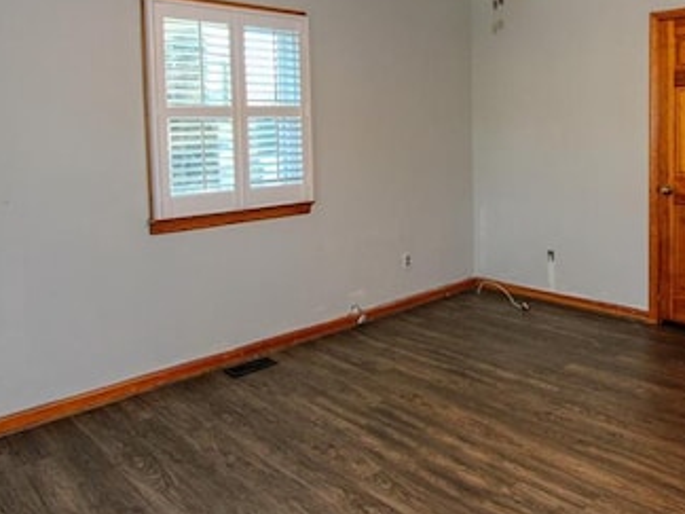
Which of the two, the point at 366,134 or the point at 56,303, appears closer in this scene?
the point at 56,303

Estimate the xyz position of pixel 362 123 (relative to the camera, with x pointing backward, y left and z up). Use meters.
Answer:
(-5.01, -0.15, 0.95)

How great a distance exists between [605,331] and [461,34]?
2.64 m

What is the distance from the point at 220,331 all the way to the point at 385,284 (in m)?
1.40

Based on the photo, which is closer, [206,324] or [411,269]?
[206,324]

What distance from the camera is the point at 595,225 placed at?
5.06 metres

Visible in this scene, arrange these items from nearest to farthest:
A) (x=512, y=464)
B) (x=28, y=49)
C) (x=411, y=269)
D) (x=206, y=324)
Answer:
(x=512, y=464), (x=28, y=49), (x=206, y=324), (x=411, y=269)

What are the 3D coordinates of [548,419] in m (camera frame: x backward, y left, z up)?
(-3.40, -1.00, -0.79)

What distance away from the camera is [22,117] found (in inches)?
140

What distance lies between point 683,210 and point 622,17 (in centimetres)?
139

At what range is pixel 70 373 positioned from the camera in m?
3.85

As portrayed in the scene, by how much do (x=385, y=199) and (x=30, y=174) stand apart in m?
2.45

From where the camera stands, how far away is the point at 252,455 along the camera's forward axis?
326cm

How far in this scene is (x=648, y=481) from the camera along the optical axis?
277cm

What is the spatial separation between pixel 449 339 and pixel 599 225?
1.44 m

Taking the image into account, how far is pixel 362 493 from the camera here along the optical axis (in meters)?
2.87

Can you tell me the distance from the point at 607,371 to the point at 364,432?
1.52 m

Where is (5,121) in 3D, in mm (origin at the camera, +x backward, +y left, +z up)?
(-3505, 1555, 639)

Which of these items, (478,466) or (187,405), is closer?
(478,466)

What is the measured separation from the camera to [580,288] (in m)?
5.24

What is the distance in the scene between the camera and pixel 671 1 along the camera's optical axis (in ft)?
14.3

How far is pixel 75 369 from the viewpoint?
3.86 meters

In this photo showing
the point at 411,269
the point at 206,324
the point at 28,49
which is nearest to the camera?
the point at 28,49
